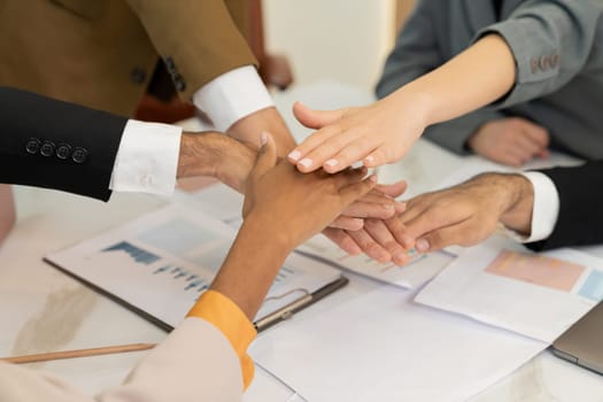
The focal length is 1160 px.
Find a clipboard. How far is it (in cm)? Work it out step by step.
Pixel: (182, 268)
Edges: (48, 254), (345, 284)
Apparent span = √((345 − 48)² + (284 − 254)²) = 299 px
True span ≈ 32.0 cm
Depth = focal length × true span ÷ apparent span = 1160 × 32.0 ÷ 299 = 124.1 cm
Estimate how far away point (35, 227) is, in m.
1.339
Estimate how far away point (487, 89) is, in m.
1.320
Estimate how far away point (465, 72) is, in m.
1.311
